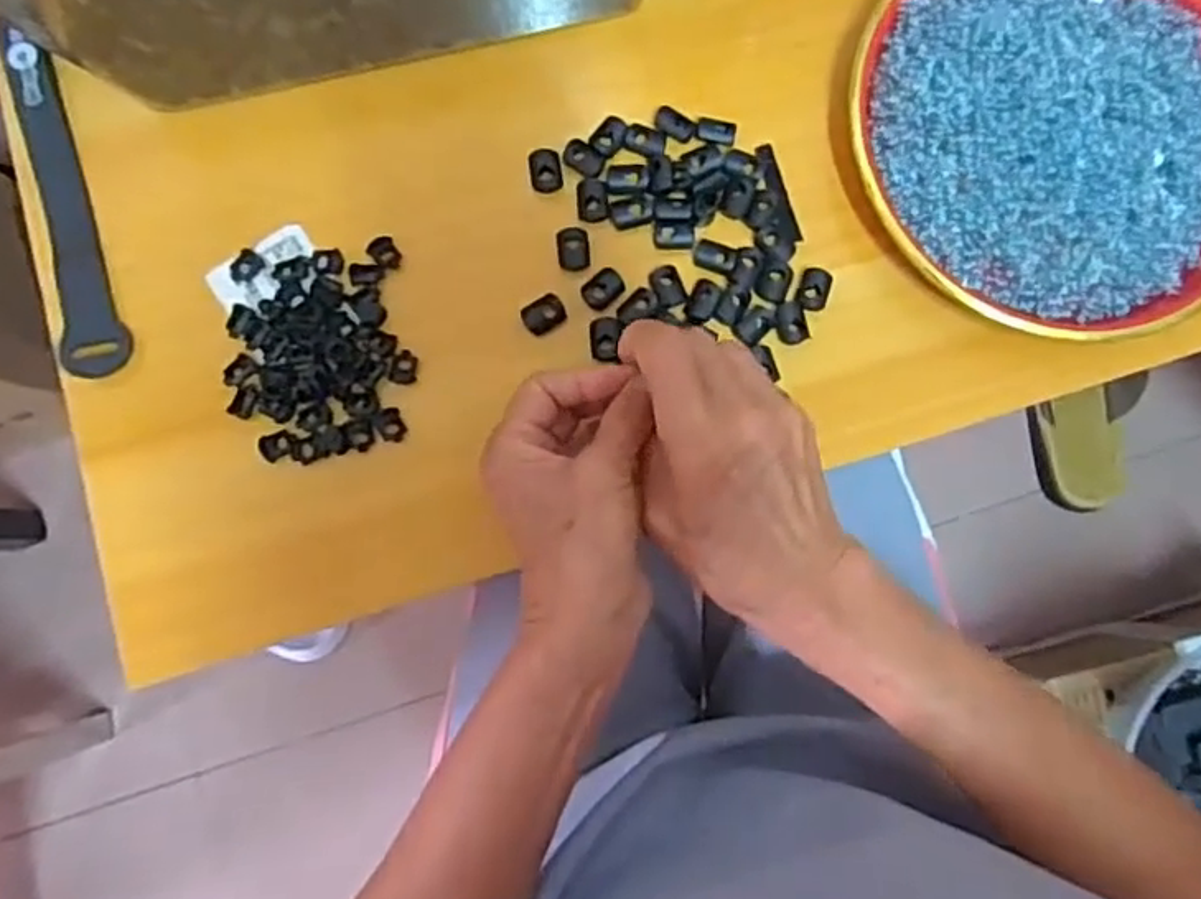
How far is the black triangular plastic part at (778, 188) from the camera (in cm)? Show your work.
Edge pixels: (761, 145), (792, 243)
Physical span ≈ 5.2 cm
Apparent span = √((792 - 761)² + (243 - 145)²) = 103 px
Focal length ≈ 930 px
Distance from the camera = focal length × physical span / apparent span = 930 × 5.2 / 103 = 47.0 cm
